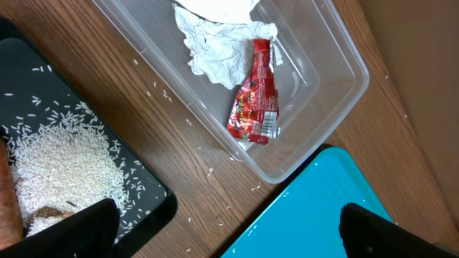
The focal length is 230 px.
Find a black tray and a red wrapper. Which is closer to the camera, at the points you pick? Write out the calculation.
Black tray: at (26, 82), depth ~ 24.4 cm
Red wrapper: at (254, 117), depth ~ 31.4 cm
Depths: 24.4 < 31.4
Closer: black tray
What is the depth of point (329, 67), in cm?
31.4
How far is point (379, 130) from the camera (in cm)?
43.9
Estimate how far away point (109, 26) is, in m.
0.269
